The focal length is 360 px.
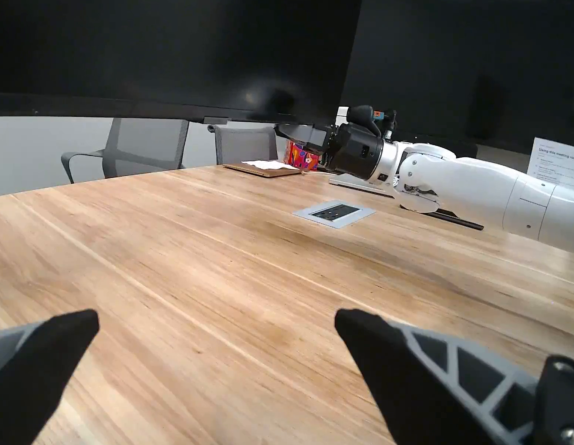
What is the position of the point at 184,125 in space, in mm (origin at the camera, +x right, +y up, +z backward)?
(-464, 460, -1634)

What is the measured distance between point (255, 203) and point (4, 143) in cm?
209.9

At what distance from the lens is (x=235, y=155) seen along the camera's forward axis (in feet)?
5.02

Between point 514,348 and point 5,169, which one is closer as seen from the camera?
point 514,348

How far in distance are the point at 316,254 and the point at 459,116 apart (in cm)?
109.0

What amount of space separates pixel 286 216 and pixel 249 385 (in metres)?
0.53

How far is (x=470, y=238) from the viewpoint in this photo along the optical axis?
88.0 cm

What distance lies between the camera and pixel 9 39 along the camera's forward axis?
0.17 meters

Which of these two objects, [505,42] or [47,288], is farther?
[505,42]

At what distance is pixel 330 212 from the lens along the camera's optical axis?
0.91 meters

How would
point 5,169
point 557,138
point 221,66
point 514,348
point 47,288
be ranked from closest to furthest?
point 221,66, point 47,288, point 514,348, point 557,138, point 5,169

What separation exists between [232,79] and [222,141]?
1.10 metres

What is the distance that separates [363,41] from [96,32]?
5.013ft

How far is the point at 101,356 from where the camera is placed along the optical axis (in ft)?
1.01

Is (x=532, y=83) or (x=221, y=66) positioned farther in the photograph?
(x=532, y=83)

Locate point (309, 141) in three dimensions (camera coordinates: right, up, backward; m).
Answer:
(0.040, 0.128, -0.582)

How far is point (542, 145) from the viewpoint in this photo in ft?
4.13

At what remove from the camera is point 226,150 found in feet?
4.82

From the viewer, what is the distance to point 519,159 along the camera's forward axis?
1.38m

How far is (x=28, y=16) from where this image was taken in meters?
0.18

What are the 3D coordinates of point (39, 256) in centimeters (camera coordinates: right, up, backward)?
(-34.8, -5.0, -45.2)

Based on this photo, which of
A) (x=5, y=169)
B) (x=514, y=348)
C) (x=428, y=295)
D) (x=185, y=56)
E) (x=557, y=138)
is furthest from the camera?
(x=5, y=169)

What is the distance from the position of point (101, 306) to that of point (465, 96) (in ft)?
4.79
